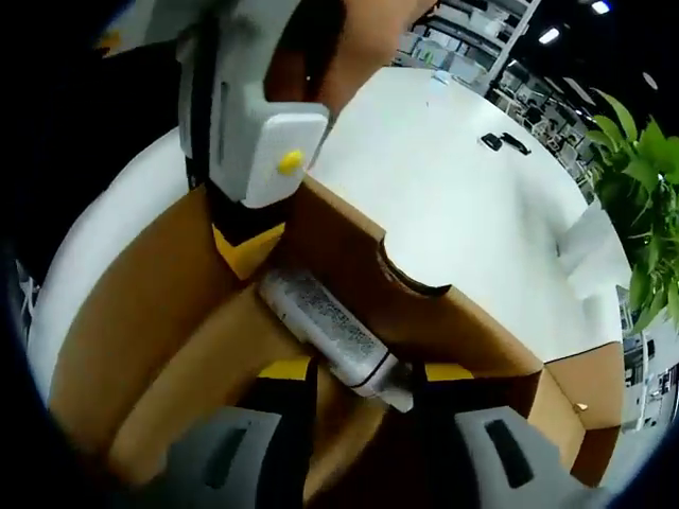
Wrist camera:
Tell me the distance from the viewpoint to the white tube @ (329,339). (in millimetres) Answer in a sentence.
From where the picture was taken, the white tube @ (329,339) is about 113 millimetres away.

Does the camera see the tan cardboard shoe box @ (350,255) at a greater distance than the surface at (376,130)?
No

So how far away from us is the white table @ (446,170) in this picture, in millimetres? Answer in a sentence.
The white table @ (446,170) sits 274 millimetres from the camera.

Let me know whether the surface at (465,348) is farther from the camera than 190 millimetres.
No

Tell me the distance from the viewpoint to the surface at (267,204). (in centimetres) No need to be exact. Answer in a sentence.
The z-distance from the camera to the surface at (267,204) is 7 centimetres.

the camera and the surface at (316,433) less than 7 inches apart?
Yes

